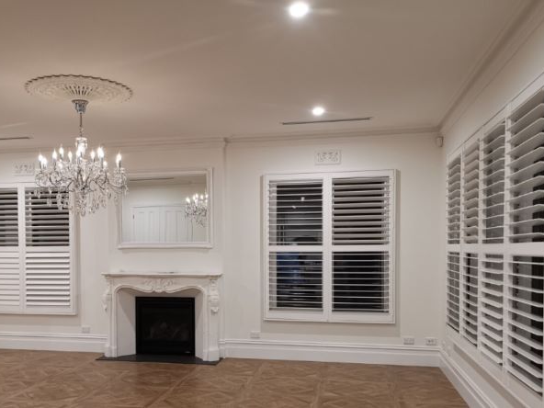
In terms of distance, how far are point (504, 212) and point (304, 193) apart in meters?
3.12

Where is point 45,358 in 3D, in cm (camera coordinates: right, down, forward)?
(-290, 198, 606)

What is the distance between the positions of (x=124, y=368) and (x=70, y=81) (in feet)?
11.4

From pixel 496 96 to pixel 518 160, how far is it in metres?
0.78

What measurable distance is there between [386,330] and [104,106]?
160 inches

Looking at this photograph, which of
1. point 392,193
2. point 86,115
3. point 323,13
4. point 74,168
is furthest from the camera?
point 392,193

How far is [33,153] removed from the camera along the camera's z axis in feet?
21.6

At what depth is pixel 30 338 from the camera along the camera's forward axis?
6.52 m

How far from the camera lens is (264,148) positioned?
20.1ft

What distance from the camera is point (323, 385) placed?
5.01 meters

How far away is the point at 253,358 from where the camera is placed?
6042mm

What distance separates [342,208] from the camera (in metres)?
5.95

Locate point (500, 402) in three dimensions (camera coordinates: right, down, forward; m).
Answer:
(1.58, 1.37, 3.40)

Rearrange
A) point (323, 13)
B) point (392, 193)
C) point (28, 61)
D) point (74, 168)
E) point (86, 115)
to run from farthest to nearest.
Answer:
point (392, 193)
point (86, 115)
point (74, 168)
point (28, 61)
point (323, 13)

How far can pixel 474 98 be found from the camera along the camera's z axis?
4057 millimetres

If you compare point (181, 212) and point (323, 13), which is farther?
point (181, 212)

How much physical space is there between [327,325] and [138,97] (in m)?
3.52

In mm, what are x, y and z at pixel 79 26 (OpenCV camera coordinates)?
(-1119, -1033, 2758)

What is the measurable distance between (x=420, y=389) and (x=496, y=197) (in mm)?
2307

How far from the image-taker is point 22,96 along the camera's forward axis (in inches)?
164

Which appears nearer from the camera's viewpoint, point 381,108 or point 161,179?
point 381,108

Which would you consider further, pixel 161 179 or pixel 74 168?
pixel 161 179

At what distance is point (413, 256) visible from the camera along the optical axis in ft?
19.2
